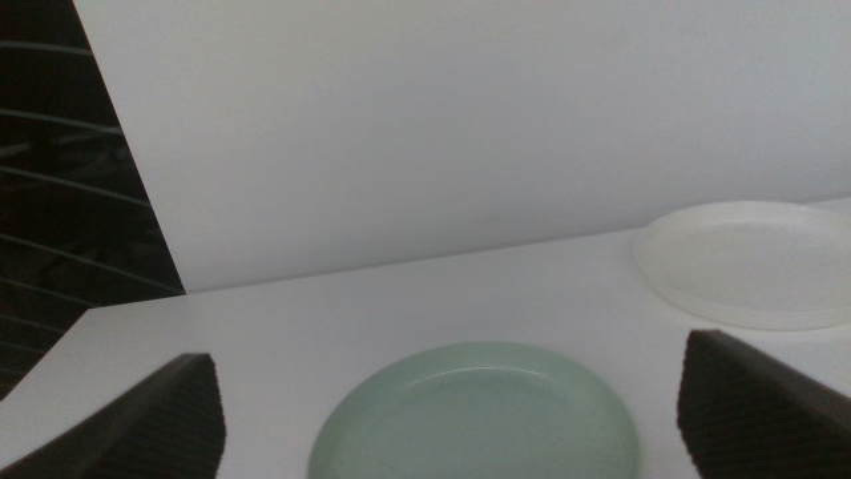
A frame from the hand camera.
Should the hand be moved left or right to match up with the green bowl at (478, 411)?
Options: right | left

right

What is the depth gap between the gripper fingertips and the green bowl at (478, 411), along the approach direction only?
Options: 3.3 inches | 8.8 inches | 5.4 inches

8.8 inches

